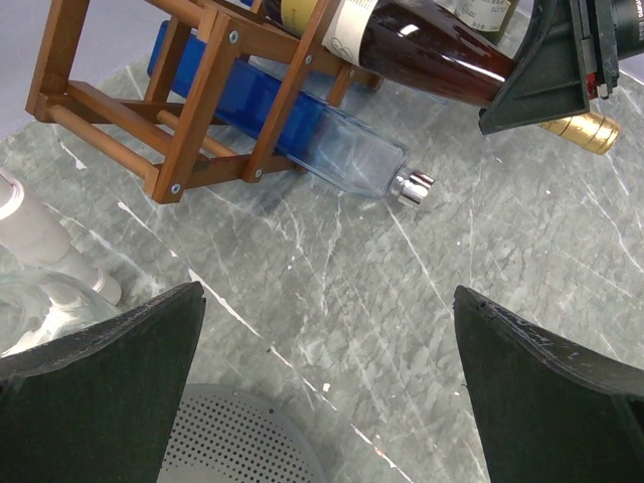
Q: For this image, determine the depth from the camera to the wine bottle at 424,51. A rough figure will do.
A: It's roughly 351 mm from the lens.
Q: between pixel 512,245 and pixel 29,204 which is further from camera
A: Pixel 512,245 is farther.
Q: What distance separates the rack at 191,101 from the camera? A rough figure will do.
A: Depth: 270 mm.
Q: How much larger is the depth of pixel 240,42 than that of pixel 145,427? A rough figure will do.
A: Pixel 240,42 sits 167 mm further back.
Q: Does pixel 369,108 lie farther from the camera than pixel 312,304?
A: yes
